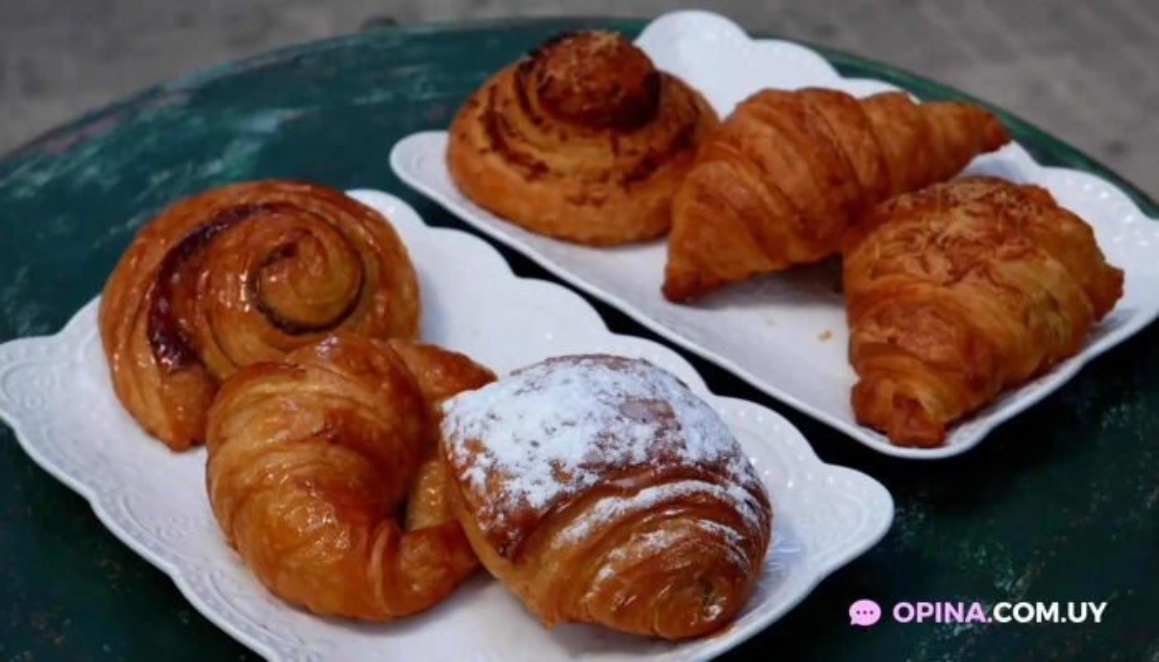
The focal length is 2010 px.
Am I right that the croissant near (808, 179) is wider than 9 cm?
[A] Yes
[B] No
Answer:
[B] No
